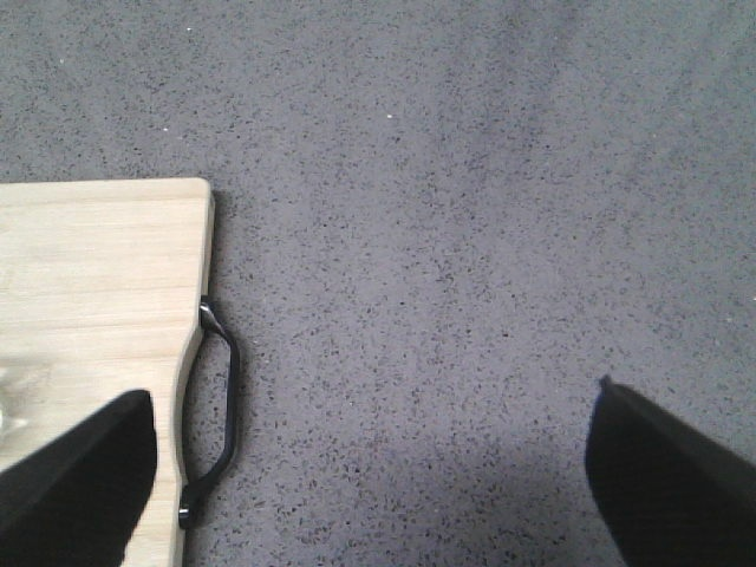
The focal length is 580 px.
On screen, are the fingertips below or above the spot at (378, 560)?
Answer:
The fingertips appear above the spot at (378, 560) in the photo.
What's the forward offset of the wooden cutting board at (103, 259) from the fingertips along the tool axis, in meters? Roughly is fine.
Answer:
It's 0.20 m.
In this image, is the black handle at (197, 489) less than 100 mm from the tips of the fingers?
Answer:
nope
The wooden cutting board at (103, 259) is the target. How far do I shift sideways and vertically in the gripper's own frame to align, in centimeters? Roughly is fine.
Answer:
The gripper should go 15 cm left and 3 cm down.
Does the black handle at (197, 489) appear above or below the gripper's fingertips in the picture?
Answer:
The black handle at (197, 489) appears below the gripper's fingertips in the picture.
